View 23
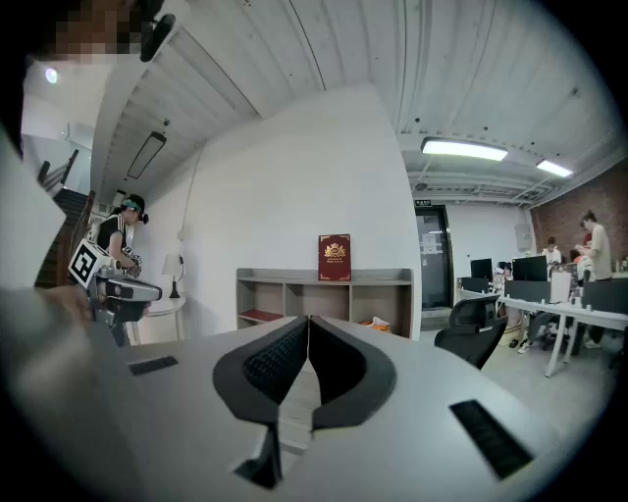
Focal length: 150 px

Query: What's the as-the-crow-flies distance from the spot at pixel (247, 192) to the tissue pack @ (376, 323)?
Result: 115.4 centimetres.
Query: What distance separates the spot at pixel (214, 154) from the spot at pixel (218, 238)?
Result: 105.1 centimetres.
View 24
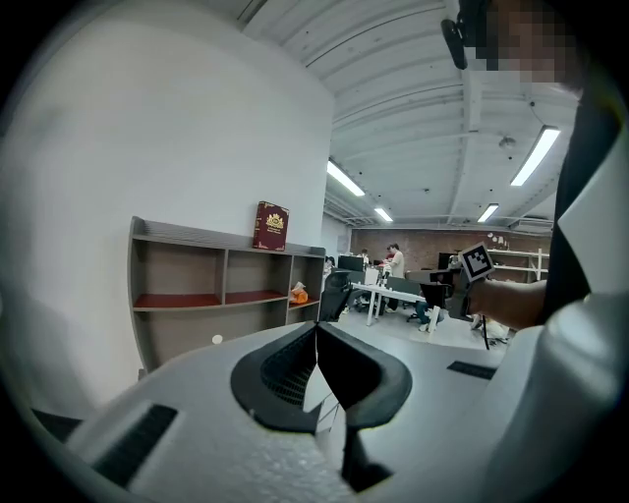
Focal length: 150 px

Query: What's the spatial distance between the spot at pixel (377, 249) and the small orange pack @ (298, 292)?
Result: 495.2 centimetres.
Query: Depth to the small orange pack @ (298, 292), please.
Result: 79.8 centimetres.
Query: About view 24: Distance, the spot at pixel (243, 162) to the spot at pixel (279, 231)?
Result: 37.9 centimetres.
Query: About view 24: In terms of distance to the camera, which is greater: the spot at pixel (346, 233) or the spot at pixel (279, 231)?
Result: The spot at pixel (346, 233).
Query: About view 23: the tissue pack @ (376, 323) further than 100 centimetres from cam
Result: Nope.
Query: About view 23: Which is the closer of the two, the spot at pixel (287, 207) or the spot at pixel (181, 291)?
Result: The spot at pixel (287, 207).
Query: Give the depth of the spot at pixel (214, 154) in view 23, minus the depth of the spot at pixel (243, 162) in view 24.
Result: 70.0 centimetres.
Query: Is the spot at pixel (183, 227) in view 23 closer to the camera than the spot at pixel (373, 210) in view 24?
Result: Yep.
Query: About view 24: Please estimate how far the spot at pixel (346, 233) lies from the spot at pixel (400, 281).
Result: 293.7 centimetres.
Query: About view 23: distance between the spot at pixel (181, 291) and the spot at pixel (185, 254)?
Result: 38.2 centimetres.
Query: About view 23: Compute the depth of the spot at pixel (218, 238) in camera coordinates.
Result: 105.2 centimetres.
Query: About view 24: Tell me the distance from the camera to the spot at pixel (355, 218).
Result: 461.8 centimetres.
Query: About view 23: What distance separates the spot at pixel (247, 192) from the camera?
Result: 102.1 centimetres.
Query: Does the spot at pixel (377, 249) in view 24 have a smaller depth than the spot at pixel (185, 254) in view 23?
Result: Nope.
